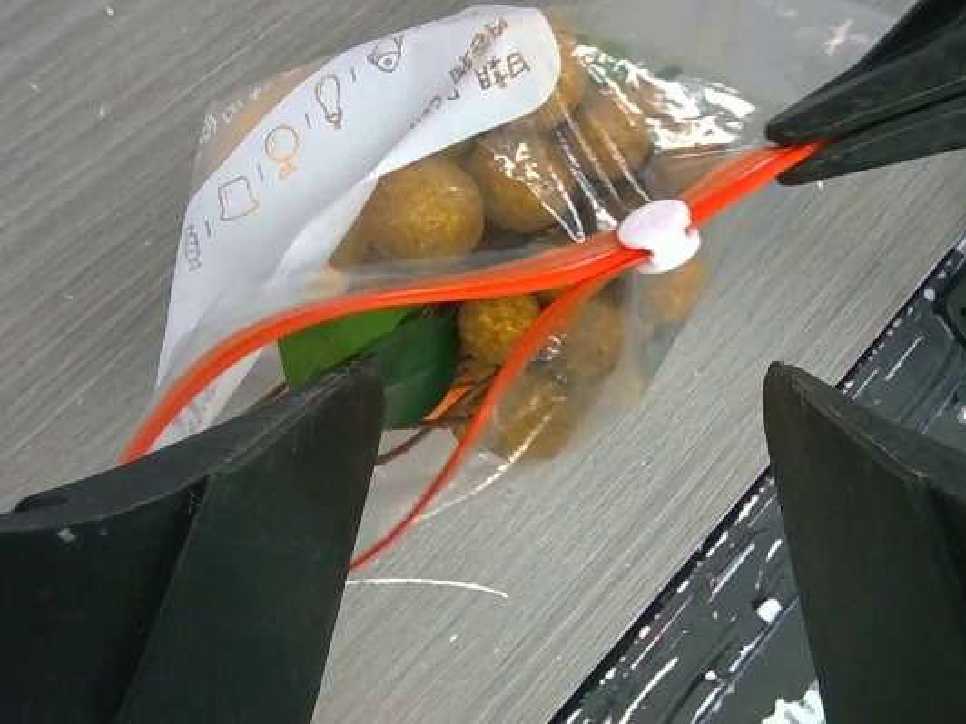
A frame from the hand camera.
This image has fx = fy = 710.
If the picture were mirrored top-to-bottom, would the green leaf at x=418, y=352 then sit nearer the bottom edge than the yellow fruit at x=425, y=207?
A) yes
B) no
B) no
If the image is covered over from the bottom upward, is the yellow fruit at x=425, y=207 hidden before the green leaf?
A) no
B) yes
A) no
